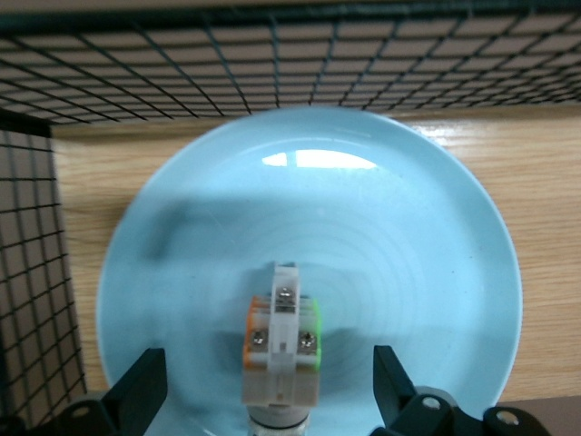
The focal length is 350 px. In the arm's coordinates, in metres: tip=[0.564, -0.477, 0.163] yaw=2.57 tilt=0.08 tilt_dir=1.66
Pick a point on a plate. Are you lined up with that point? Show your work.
Plate: at (399, 244)
Spot straight below the gripper: (271, 355)
Gap right in the picture ≈ 0.062 m
Gap up in the picture ≈ 0.049 m
Picture right, in the arm's axes = (cos(yaw), sin(yaw)) = (cos(2.57), sin(2.57)) = (-0.841, 0.541)
Picture up, in the arm's axes = (-sin(yaw), cos(yaw)) = (-0.541, -0.841)
Move = gap right · picture right + gap up · picture up = 0.062 · (-0.841, 0.541) + 0.049 · (-0.541, -0.841) = (-0.079, -0.008) m
Target = tip + move = (0.564, -0.477) + (-0.079, -0.008) = (0.485, -0.485) m
Distance to move = √((-0.079)² + (-0.008)²) = 0.079 m
Lined up (within 0.02 m)? 0.079 ≥ 0.02, so no
